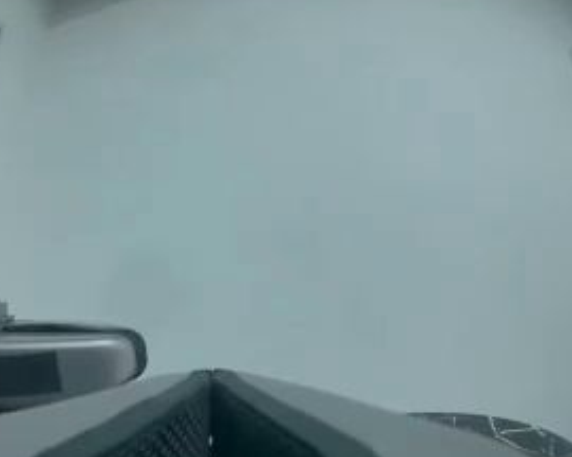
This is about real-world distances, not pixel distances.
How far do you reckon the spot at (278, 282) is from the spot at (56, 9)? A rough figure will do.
About 187 centimetres.
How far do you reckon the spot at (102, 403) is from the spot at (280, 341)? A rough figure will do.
About 105 centimetres.
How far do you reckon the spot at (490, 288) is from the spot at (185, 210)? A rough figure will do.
About 116 centimetres.
